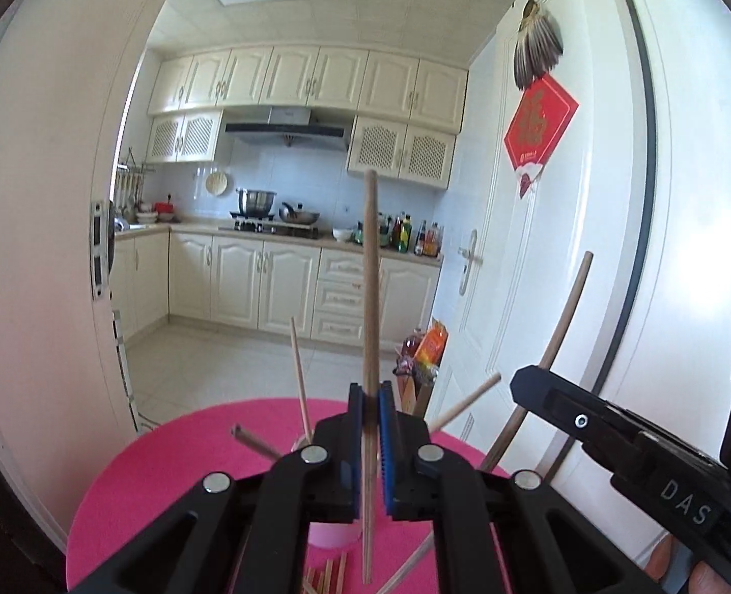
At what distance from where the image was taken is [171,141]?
2.036 metres

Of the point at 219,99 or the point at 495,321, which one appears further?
the point at 219,99

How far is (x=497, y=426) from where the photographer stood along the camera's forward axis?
2.252 feet

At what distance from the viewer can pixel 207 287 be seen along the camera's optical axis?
2.109 meters

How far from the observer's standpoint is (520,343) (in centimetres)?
67.4

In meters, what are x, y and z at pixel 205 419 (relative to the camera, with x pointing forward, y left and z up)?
(0.381, 0.229, -0.171)

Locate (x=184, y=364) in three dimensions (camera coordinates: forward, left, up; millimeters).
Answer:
(1686, 1124, -402)

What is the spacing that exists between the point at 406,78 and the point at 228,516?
2454 millimetres

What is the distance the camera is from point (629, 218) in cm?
34.9

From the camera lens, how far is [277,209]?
237.4 centimetres

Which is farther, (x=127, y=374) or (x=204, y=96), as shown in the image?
(x=204, y=96)

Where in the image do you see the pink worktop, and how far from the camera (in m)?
(171, 462), 0.286 m

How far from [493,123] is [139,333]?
7.774 feet

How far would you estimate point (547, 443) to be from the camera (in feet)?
1.512

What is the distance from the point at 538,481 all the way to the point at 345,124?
2533mm

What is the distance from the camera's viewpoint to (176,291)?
2113 mm

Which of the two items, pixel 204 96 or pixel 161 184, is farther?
pixel 161 184

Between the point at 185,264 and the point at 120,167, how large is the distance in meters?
1.040
